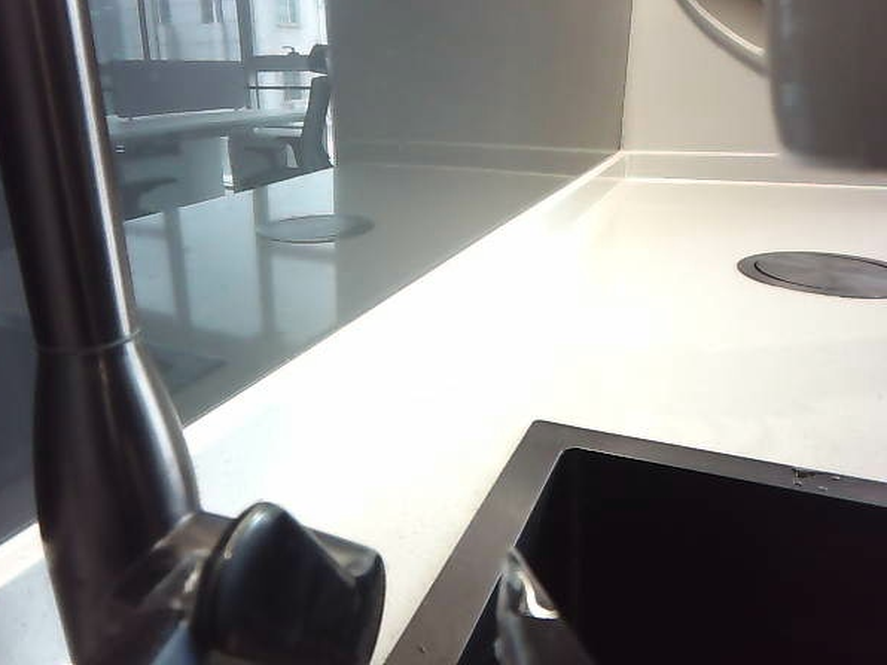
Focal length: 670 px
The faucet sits 10.6 cm from the gripper's fingertips.
